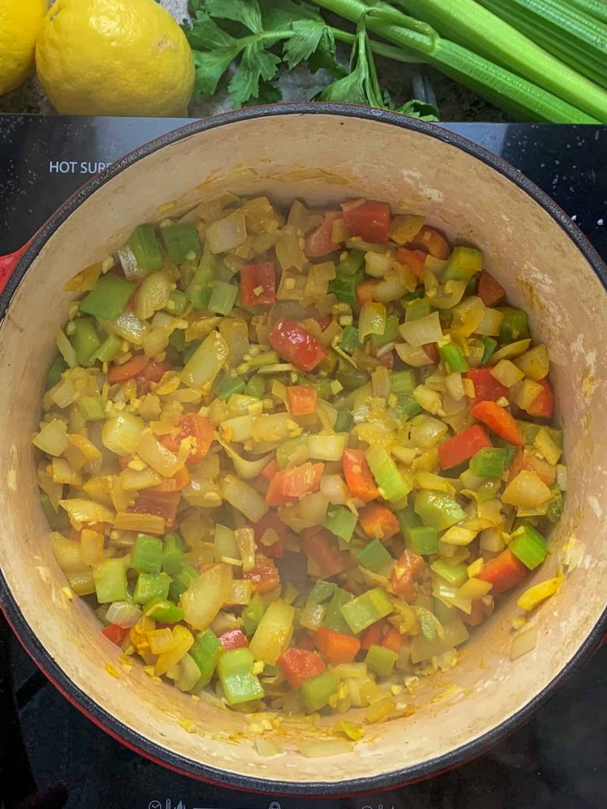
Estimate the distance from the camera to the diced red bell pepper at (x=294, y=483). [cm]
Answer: 45.1 cm
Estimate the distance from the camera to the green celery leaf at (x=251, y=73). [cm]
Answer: 47.4 cm
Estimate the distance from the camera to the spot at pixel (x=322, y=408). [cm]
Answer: 46.2 cm
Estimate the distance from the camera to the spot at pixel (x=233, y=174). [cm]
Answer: 42.7 cm
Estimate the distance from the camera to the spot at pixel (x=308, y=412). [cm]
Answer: 45.8 cm
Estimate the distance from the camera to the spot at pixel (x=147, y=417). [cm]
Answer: 45.6 cm
